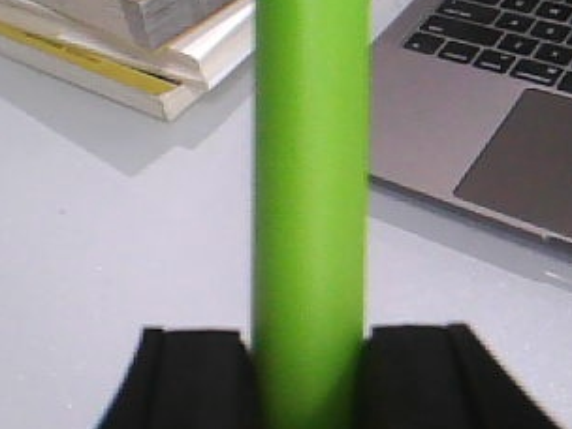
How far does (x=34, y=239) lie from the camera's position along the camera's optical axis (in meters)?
0.399

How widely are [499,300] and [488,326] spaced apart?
0.045ft

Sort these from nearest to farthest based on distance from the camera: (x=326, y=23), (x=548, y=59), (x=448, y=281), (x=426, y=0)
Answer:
1. (x=326, y=23)
2. (x=448, y=281)
3. (x=548, y=59)
4. (x=426, y=0)

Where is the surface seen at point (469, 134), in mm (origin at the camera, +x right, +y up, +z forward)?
(82, 36, 413)

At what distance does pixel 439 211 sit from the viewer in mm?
392

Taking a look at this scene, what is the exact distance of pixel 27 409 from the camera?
33.8 cm

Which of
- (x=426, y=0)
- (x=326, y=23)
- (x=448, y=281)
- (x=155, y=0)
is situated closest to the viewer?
(x=326, y=23)

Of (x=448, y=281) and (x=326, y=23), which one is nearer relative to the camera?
(x=326, y=23)

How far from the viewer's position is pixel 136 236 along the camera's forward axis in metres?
0.395

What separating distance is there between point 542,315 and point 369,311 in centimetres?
6.4

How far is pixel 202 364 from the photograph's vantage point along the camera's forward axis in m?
0.105

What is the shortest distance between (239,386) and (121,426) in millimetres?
14

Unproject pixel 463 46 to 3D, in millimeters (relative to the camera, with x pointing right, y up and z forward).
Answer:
(90, 85, 461)

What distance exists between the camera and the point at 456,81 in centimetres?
44.0

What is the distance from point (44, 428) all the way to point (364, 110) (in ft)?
0.843

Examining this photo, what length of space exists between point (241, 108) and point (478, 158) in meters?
0.122

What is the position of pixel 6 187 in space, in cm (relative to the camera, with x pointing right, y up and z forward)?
(-12.7, 1.3, 42.5)

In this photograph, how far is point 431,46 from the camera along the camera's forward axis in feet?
1.521

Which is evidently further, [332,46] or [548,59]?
[548,59]

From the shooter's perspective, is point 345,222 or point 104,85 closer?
point 345,222

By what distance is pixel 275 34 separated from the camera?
0.104 metres

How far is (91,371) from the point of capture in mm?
347
